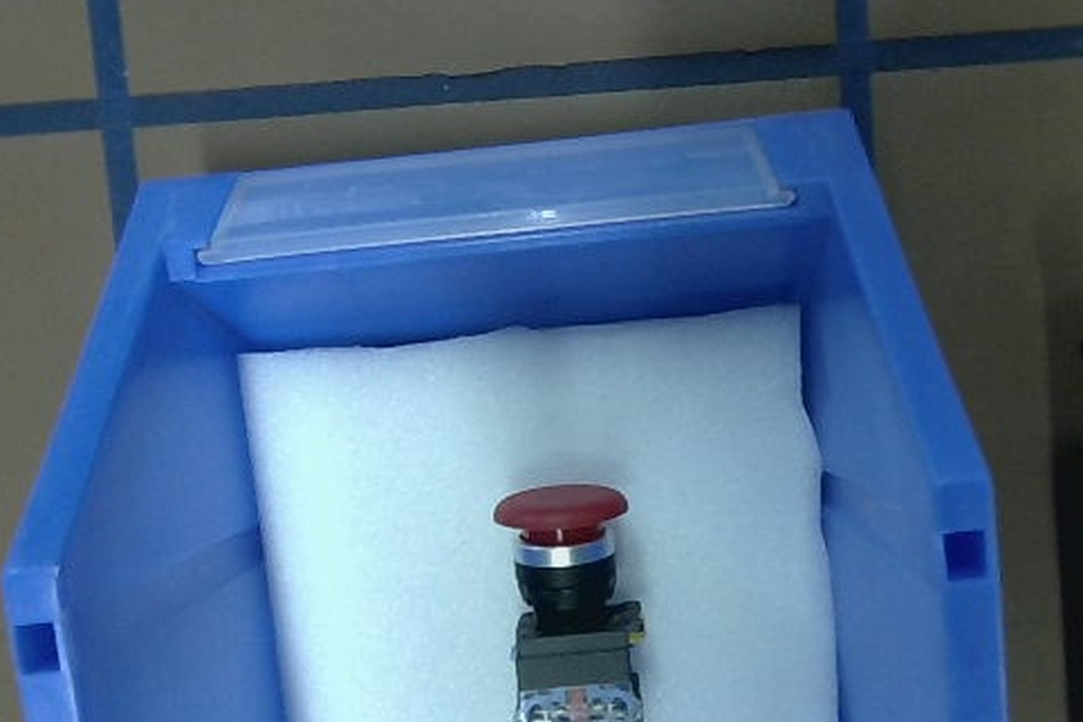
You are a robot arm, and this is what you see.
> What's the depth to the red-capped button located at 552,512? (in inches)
11.8
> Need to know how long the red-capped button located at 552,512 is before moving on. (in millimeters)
37
